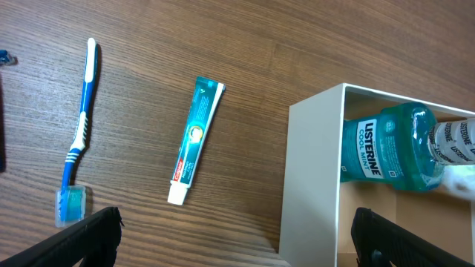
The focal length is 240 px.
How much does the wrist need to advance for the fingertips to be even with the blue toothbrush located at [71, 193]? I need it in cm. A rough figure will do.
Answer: 10 centimetres
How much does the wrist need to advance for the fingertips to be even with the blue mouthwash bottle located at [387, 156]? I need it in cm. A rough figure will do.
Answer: 11 centimetres
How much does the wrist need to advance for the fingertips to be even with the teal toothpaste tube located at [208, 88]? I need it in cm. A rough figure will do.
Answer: 20 centimetres
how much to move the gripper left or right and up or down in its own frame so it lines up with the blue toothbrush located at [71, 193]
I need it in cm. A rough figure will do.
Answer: left: 16 centimetres, then down: 8 centimetres
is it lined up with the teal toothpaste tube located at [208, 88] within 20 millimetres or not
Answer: no
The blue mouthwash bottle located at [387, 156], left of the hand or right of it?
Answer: right
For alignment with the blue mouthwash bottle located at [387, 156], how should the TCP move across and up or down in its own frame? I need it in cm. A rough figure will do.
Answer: right: 13 centimetres, then down: 4 centimetres
